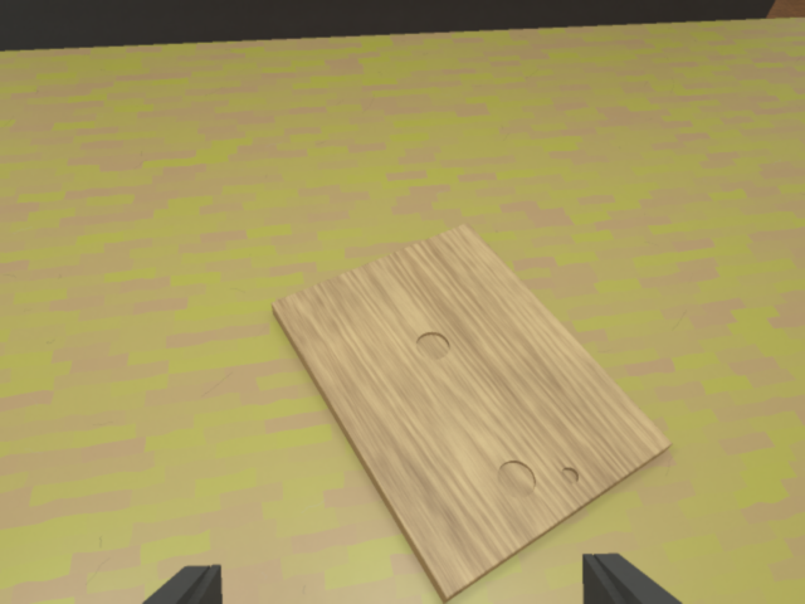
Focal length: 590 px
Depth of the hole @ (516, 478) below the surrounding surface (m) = 0.003
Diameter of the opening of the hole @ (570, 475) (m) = 0.009
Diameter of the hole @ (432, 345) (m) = 0.020
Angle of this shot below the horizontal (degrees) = 52
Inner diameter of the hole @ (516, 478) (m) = 0.020
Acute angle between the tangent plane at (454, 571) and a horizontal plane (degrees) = 0
